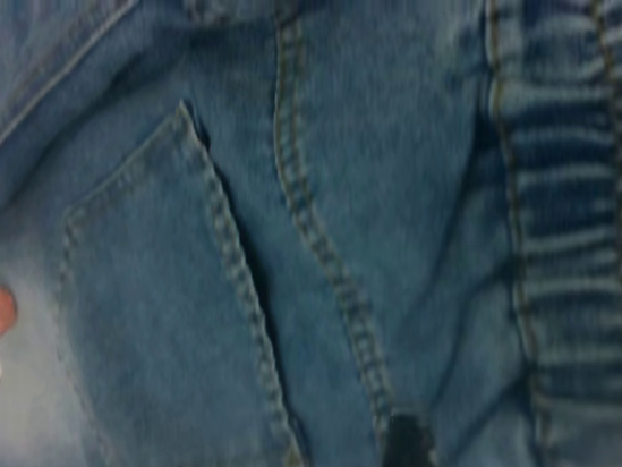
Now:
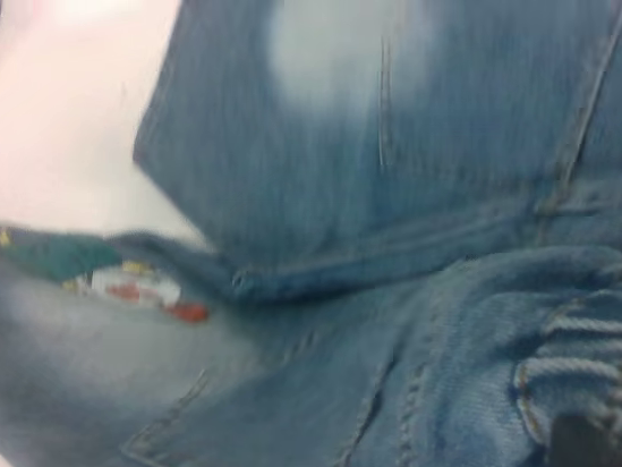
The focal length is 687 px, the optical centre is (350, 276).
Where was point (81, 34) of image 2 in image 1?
out of view
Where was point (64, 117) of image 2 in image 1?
out of view
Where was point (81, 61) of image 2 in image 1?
out of view
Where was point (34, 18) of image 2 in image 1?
out of view
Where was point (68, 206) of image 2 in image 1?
out of view
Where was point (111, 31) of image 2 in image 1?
out of view
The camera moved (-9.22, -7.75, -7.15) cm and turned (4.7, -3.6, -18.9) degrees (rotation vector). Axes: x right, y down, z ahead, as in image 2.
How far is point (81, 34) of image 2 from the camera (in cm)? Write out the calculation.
Match in image 1: out of view, so can't triangulate
Estimated depth ~ 65.3 cm
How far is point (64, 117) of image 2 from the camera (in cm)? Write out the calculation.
Match in image 1: out of view, so can't triangulate
Estimated depth ~ 65.6 cm
